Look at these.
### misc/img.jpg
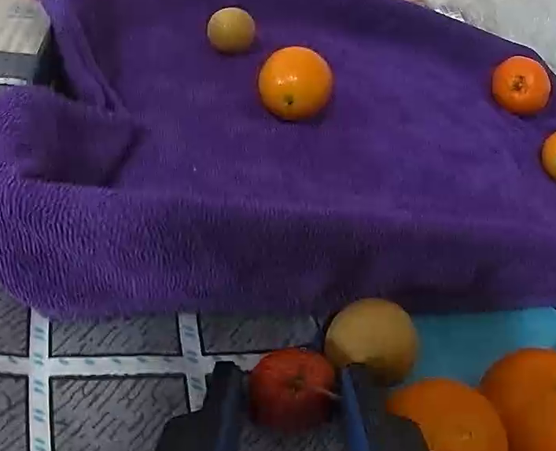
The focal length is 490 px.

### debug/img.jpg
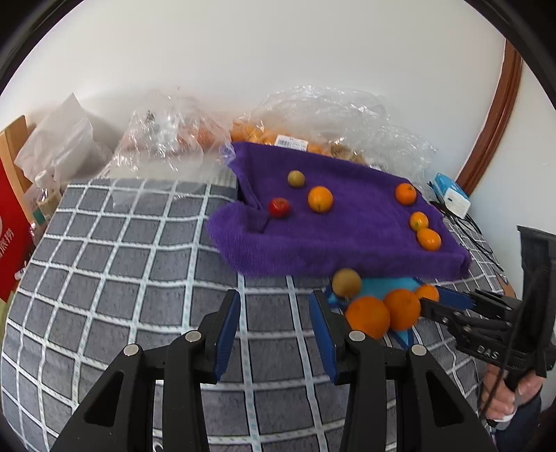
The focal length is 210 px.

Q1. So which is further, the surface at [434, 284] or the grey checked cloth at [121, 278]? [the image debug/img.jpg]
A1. The surface at [434, 284]

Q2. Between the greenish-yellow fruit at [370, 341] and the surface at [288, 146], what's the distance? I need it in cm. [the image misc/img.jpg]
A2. 9.5cm

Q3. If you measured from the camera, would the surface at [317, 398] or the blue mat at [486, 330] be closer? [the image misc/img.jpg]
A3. The surface at [317, 398]

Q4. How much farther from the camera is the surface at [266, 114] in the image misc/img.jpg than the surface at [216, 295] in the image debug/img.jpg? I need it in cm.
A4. 4.4cm

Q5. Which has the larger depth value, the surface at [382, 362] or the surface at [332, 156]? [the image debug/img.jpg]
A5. The surface at [332, 156]

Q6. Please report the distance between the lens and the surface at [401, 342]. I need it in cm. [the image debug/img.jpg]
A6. 15.7cm

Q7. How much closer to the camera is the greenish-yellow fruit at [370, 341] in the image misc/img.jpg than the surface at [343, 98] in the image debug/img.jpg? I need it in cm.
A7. 24.4cm

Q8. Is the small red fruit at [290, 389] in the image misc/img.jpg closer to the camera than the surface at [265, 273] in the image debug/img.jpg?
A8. Yes

